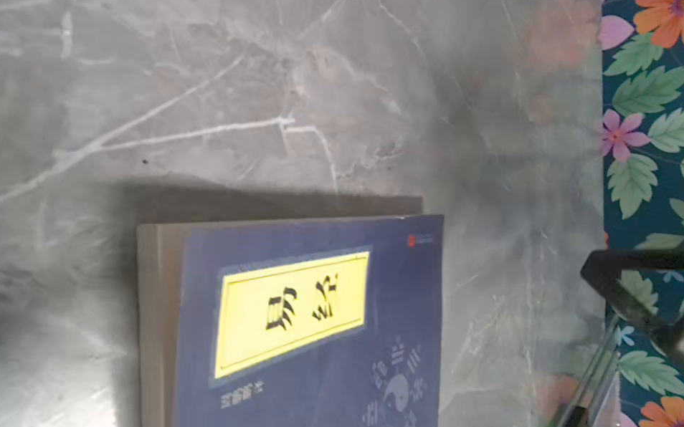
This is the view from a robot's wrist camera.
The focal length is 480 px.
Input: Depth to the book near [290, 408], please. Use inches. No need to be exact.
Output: 7 in
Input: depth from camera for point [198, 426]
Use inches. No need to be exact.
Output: 5 in
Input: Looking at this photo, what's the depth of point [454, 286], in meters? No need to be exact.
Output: 0.33 m
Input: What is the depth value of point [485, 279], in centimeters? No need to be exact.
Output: 37 cm
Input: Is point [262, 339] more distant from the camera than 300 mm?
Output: no
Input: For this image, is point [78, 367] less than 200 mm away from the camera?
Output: yes
